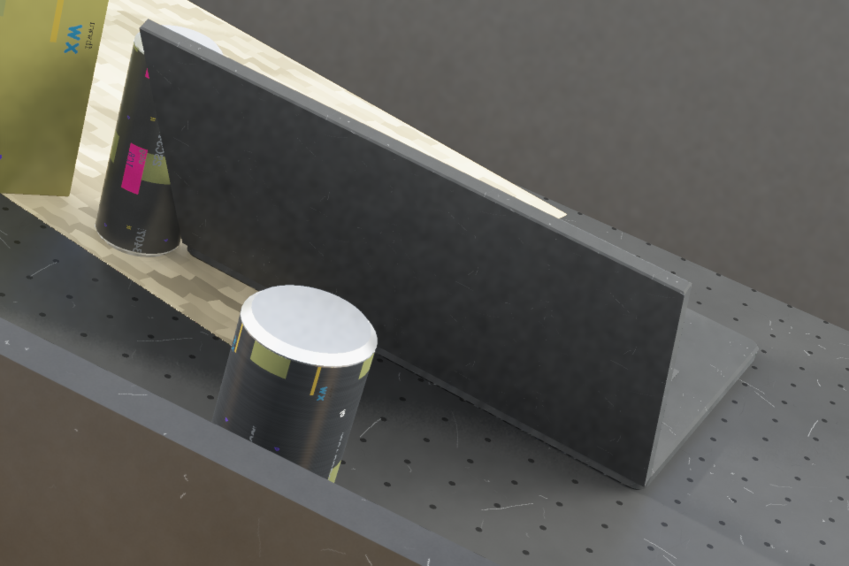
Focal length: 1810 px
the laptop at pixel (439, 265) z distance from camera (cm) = 96.2
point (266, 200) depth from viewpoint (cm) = 101.4
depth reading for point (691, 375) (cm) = 113.5
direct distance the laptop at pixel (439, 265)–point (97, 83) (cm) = 42.9
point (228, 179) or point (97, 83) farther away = point (97, 83)
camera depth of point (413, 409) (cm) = 103.7
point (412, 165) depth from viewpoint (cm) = 90.3
